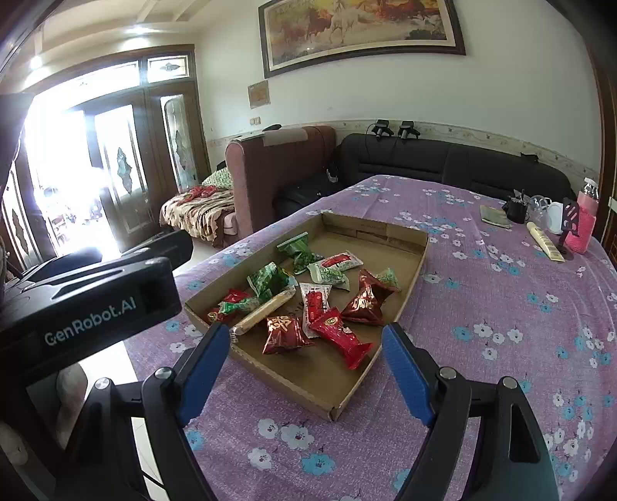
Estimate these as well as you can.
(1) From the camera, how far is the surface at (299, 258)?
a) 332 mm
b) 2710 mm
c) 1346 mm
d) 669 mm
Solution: a
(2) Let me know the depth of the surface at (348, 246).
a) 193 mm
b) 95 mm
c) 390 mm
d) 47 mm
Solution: c
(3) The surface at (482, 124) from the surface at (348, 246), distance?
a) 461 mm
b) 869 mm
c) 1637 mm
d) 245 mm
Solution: c
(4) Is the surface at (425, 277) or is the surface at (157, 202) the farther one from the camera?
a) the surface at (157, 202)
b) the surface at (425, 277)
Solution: a
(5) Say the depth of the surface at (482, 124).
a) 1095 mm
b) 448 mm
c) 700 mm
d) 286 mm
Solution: a
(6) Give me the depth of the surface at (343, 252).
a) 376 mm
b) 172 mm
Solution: a
